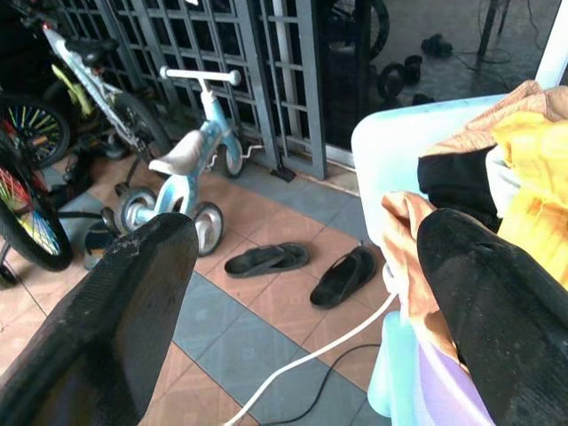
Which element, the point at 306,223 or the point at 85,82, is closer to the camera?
the point at 306,223

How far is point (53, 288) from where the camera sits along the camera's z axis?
1.164m

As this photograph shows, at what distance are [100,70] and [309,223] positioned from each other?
3.283ft

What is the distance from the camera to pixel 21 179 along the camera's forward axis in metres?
1.125

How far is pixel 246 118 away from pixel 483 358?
4.609 ft

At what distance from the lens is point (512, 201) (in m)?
0.268

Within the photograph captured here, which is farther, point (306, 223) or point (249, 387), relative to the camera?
point (306, 223)

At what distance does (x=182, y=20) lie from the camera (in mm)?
1264

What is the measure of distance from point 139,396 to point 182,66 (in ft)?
4.923

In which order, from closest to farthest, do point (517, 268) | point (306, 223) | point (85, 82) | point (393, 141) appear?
1. point (517, 268)
2. point (393, 141)
3. point (306, 223)
4. point (85, 82)

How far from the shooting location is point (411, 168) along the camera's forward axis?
0.409m

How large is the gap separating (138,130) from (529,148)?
1.326 metres

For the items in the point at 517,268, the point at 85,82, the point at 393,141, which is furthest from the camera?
the point at 85,82

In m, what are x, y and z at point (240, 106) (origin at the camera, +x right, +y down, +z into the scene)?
(-0.177, -0.409, 1.373)

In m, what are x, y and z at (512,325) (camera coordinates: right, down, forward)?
(0.042, 0.021, 0.065)

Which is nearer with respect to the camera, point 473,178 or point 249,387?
point 473,178

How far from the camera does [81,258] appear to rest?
1243 mm

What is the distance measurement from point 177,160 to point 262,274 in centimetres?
44.0

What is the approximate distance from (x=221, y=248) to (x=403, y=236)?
3.042 ft

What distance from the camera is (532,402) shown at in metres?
0.062

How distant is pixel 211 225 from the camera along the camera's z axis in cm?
112.2

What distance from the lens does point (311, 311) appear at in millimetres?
959

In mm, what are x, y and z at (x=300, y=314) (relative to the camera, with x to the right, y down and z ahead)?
(36, 273, 960)
